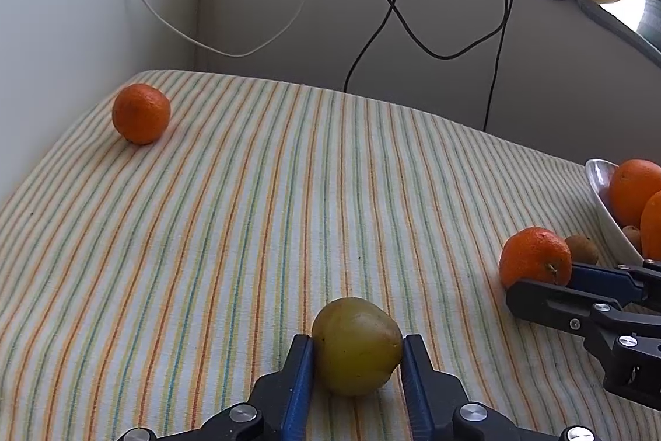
Which side of the smooth green fruit at pixel (x=357, y=340), left or right from the camera's view, is farther from the small brown fruit at pixel (x=584, y=250) for a hand to reach in? Answer: left
If you number the objects in this photo along a horizontal line so that the smooth green fruit at pixel (x=357, y=340) gets a larger number than the small brown fruit at pixel (x=584, y=250), do you start counting from the left or right? Answer: right
Is the claim 'the small brown fruit at pixel (x=584, y=250) is nearer the camera than the smooth green fruit at pixel (x=357, y=340)' false? Answer: yes
